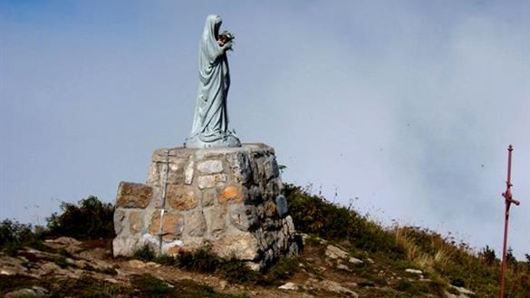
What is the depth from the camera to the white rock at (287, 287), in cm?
999.6
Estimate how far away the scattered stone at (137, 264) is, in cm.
1007.0
